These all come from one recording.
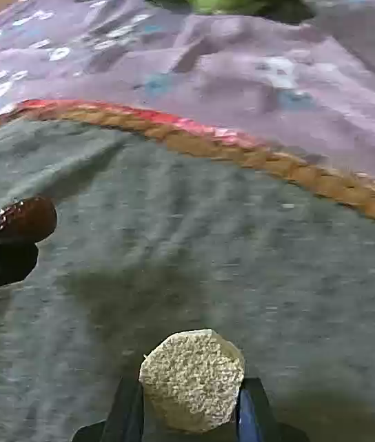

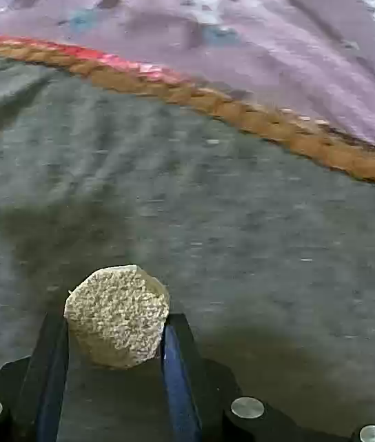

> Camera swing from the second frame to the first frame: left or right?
left
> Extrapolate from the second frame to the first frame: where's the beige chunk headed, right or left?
right
